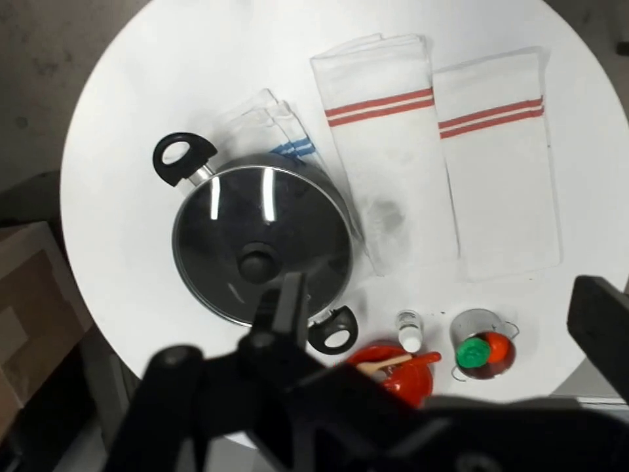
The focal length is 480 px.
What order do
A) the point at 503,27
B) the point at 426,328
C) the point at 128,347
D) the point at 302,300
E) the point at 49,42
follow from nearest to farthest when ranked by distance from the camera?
the point at 302,300 → the point at 503,27 → the point at 426,328 → the point at 128,347 → the point at 49,42

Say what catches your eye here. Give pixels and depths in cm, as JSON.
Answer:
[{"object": "knob", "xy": [258, 263], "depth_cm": 60.7}]

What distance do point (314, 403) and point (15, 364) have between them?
100.3cm

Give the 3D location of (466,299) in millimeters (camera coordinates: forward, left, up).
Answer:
(767, -247, -104)

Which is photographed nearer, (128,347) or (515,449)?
(515,449)

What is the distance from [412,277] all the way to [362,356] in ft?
0.494

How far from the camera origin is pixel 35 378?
37.54 inches

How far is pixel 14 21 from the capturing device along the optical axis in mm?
1356

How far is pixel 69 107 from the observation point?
143.1cm

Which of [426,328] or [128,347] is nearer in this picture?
[426,328]

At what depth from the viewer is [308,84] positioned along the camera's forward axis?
2.178 feet

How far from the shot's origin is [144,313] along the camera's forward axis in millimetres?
854

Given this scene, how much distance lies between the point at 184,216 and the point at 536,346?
601 millimetres

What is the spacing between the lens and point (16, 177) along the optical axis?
1533 mm

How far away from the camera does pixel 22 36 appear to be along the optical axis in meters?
1.369

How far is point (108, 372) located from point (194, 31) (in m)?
0.957

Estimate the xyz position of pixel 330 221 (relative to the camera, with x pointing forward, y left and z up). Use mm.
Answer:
(625, -21, 19)

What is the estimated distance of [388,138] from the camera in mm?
680
